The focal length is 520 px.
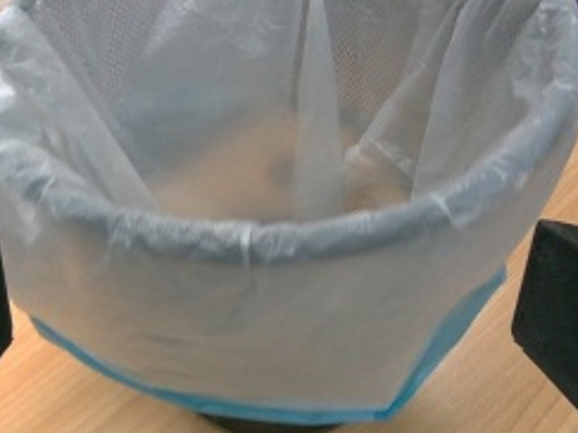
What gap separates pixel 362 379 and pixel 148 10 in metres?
0.223

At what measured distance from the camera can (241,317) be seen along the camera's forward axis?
0.518 feet

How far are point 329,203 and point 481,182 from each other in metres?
0.237

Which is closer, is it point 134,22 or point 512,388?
point 134,22

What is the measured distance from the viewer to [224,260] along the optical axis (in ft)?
0.458

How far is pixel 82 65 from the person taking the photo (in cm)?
26.5

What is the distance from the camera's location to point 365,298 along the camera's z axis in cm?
15.9

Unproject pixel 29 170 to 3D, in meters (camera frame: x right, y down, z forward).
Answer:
(-0.081, -0.015, 0.153)

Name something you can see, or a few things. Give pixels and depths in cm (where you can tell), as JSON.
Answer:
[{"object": "bin", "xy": [260, 205], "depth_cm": 40.2}, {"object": "blue band", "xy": [246, 408]}]

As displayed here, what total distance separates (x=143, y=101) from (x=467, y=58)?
178 millimetres

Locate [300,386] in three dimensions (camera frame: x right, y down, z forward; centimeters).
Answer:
(0.5, 7.2, 21.8)

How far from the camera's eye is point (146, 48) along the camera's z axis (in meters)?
0.294

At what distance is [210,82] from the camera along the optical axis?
0.319 meters

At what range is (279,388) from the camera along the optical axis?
21.9cm

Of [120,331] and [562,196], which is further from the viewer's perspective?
[562,196]

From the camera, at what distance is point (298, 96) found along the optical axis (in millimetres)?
338

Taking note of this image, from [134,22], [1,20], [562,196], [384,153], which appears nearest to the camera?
[1,20]

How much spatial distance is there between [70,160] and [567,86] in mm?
187
